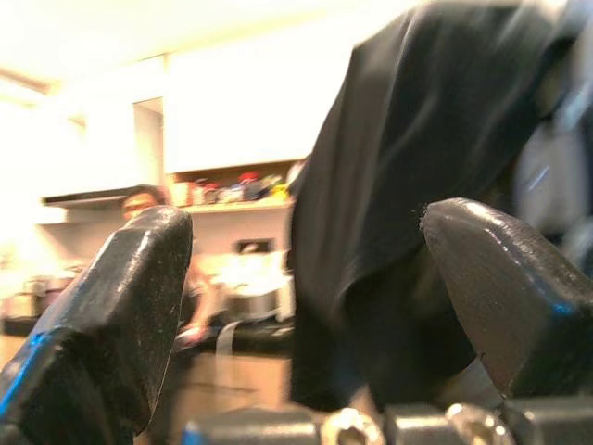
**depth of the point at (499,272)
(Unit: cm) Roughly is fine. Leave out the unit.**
7

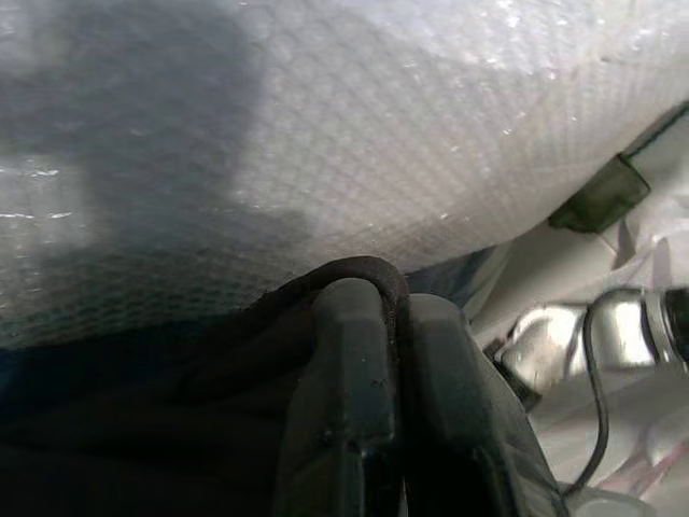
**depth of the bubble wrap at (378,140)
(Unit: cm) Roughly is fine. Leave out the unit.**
18

